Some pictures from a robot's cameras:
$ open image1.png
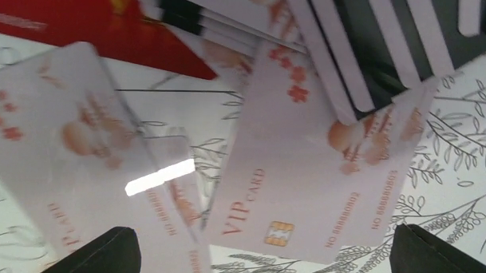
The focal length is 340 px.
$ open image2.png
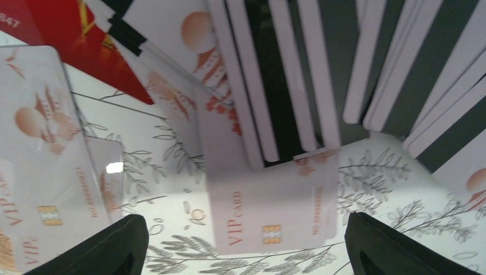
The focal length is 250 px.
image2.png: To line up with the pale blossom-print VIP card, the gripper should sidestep left.
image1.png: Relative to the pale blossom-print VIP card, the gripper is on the right.
